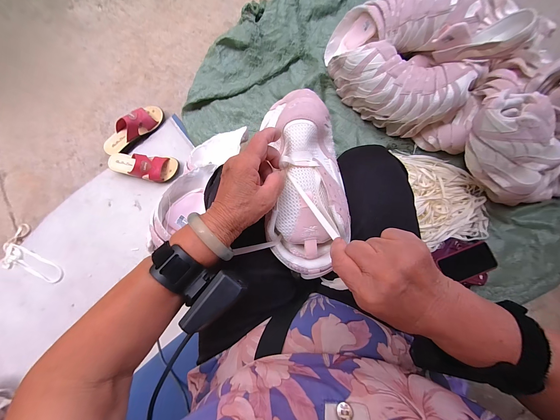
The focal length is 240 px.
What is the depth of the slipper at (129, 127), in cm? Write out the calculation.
Edges: (103, 148), (162, 110)
Actual size across the view ≈ 23.9 cm
Apparent size = sqrt((162 - 103)^2 + (148 - 110)^2) = 70 px
Depth = focal length * actual size / apparent size = 240 * 23.9 / 70 = 81.9 cm
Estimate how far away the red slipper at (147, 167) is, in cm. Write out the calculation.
Edges: (107, 164), (177, 171)
Actual size across the view ≈ 23.0 cm
Apparent size = sqrt((177 - 107)^2 + (171 - 164)^2) = 70 px
Depth = focal length * actual size / apparent size = 240 * 23.0 / 70 = 78.9 cm
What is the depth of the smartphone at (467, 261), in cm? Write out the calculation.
Edges: (436, 262), (497, 262)
Actual size across the view ≈ 17.8 cm
Apparent size = 497 - 436 = 61 px
Depth = focal length * actual size / apparent size = 240 * 17.8 / 61 = 70.0 cm
